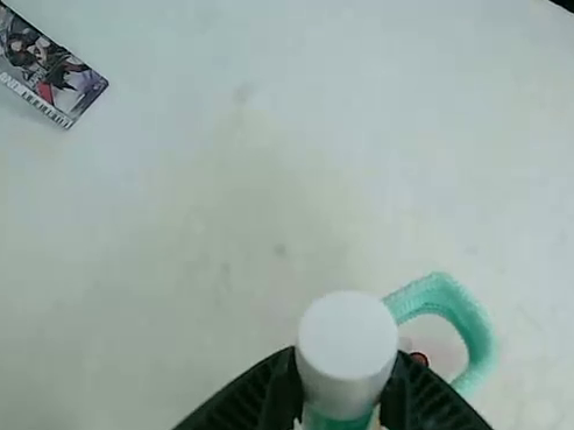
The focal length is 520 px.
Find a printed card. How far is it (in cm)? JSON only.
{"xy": [41, 70], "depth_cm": 39.8}
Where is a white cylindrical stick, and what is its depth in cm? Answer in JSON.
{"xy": [346, 336], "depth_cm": 11.8}
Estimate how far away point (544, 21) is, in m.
0.406
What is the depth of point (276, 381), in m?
0.115
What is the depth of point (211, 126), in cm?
40.2
